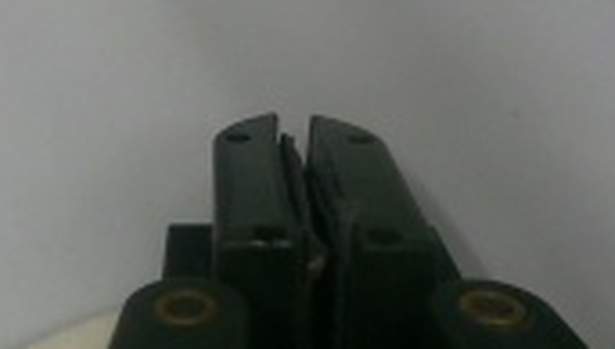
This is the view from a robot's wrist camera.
does the spot at x=77, y=282 exceed 3 inches in distance from the camera
Yes.
does the spot at x=174, y=98 exceed 2 inches in distance from the camera
Yes.
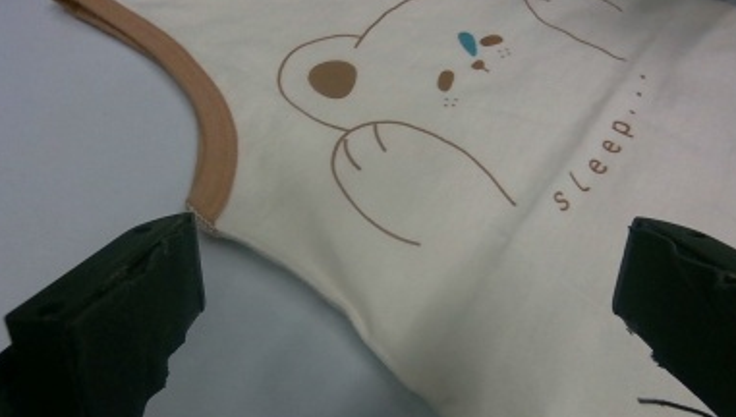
does the spot at x=387, y=275 exceed 9 inches in distance from the camera
No.
does the spot at x=578, y=66 exceed 3.7 inches in distance from the camera
Yes.
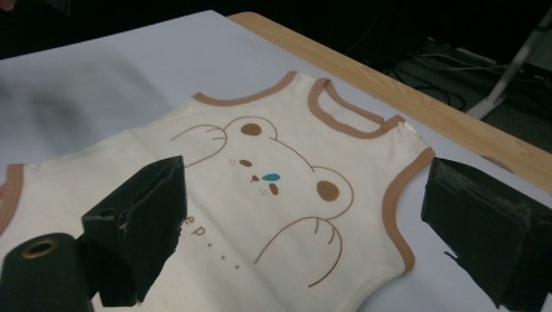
does the spot at x=302, y=274 exceed 3.6 inches in distance from the camera
Yes.
does the spot at x=146, y=83 exceed 20 inches in distance from the camera
No.
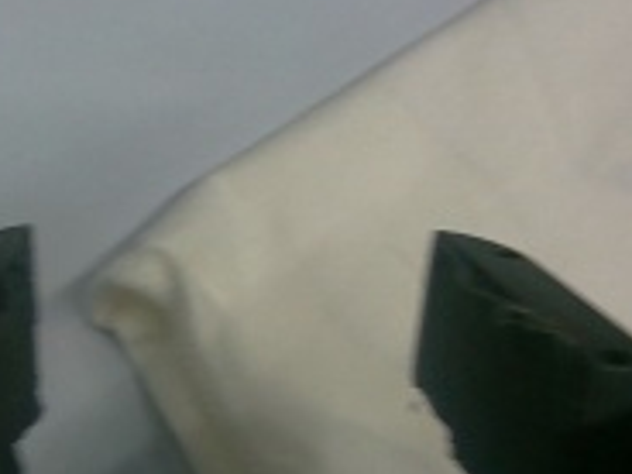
does the spot at x=372, y=468 exceed 7.6 inches in distance from the camera
No.
does the spot at x=111, y=125 exceed 10 inches in distance from the camera
No.
